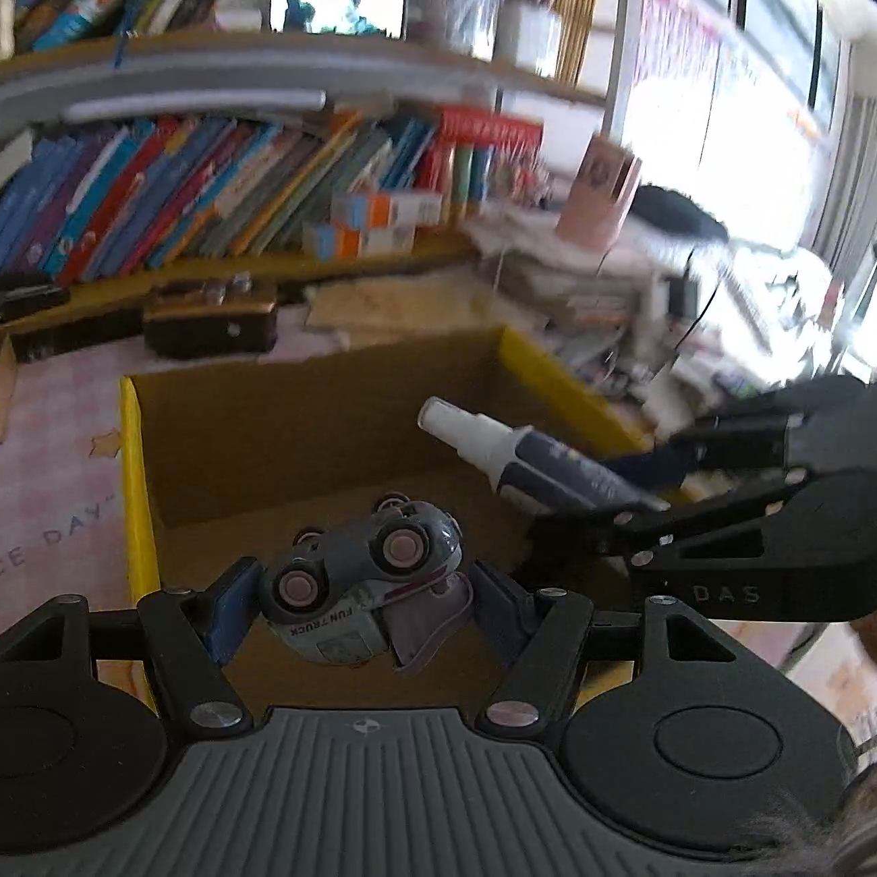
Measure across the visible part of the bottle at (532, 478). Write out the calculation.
Actual size ≈ 3.2 cm
Edges: (517, 507), (554, 438)
Size in pixels = sqrt((554 - 517)^2 + (507 - 438)^2) = 78 px
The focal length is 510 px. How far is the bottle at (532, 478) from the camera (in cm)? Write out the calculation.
Depth = focal length * actual size / size in pixels = 510 * 3.2 / 78 = 20.9 cm
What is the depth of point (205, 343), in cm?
46.6
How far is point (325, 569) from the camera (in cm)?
12.7
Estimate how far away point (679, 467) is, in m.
0.18
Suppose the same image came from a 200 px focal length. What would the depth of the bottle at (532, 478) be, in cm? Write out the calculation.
Depth = focal length * actual size / size in pixels = 200 * 3.2 / 78 = 8.2 cm
